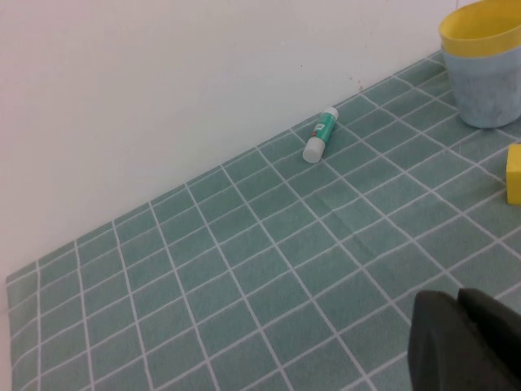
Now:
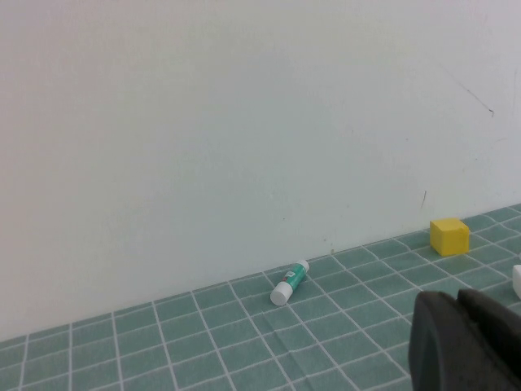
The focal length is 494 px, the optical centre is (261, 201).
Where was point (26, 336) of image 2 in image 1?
[74, 242]
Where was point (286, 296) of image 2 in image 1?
[319, 152]
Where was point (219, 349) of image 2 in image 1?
[261, 221]
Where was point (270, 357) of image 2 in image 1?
[314, 219]
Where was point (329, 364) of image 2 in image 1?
[375, 216]
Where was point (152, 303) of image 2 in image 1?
[185, 185]
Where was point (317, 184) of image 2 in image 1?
[332, 16]
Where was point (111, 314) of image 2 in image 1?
[148, 204]
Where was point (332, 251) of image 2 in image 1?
[361, 88]
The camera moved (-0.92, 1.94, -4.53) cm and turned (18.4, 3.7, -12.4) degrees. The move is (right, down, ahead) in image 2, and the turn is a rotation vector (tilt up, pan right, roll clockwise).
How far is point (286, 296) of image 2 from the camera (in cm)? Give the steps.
Same point in image 1: (319, 152)
Lens distortion: small
Corrected for the turn = (319, 152) rotated by (-18.4, -3.7, 12.4) degrees = (280, 322)
Parallax in y = 322 - 296 = 26 px
Pixels from centre = 322 - 201 = 121 px
Depth = (focal length * move down - pixels from centre * move ahead) / parallax = (494 * 1.94 - 121 * (-4.53)) / 26 = (958.36 - (-548.13)) / 26 = 1506.49 / 26 = 57.9 cm
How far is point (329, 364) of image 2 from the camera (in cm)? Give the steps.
Same point in image 1: (375, 216)
Lens distortion: small
Corrected for the turn = (375, 216) rotated by (-18.4, -3.7, 12.4) degrees = (325, 403)
Parallax in y = 403 - 364 = 39 px
Pixels from centre = 403 - 201 = 202 px
Depth = (focal length * move down - pixels from centre * move ahead) / parallax = (494 * 1.94 - 202 * (-4.53)) / 39 = (958.36 - (-915.06)) / 39 = 1873.42 / 39 = 48.0 cm
